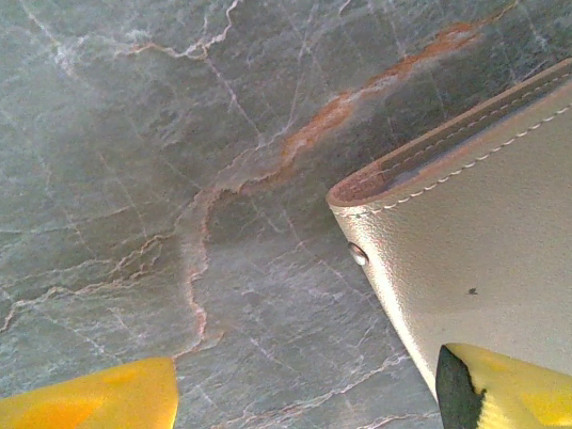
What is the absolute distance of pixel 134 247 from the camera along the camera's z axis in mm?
104

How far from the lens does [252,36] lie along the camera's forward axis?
0.289ft

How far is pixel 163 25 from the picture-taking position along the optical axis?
8.4cm

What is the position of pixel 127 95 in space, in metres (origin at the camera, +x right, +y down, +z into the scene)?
(-0.033, -0.025, 0.089)

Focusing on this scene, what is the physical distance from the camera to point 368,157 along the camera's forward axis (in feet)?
0.341

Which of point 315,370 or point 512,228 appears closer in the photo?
point 512,228

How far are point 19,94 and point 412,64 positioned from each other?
8.4 centimetres

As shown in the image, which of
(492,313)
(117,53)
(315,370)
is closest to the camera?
(117,53)

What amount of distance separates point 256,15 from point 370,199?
0.148 feet

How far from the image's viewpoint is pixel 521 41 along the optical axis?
98 millimetres

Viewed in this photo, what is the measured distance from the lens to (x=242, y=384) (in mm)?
129

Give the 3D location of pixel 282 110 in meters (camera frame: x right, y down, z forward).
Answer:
(-0.001, -0.024, 0.096)

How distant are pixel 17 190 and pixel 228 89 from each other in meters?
0.052

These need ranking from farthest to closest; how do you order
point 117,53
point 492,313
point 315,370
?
point 315,370, point 492,313, point 117,53

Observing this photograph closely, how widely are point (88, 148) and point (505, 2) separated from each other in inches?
3.91

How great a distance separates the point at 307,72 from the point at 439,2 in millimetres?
33

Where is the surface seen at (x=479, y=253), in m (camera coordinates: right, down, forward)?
(0.045, 0.009, 0.096)

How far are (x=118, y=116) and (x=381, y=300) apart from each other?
76mm

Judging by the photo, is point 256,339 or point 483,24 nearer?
point 483,24

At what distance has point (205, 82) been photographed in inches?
3.56

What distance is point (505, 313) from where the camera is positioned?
106 millimetres

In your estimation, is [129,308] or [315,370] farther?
[315,370]

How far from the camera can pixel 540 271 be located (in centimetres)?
10.1
